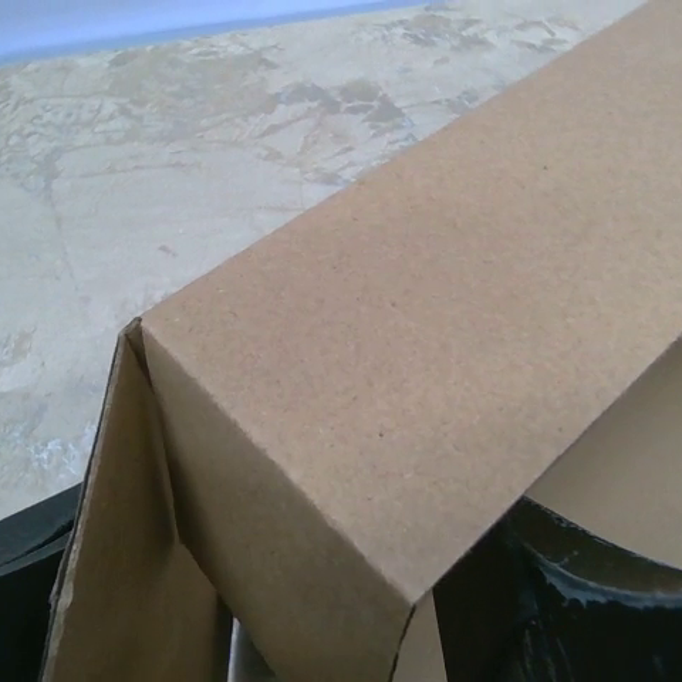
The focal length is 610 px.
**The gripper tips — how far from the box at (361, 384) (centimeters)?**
6.1 centimeters from the fingertips.

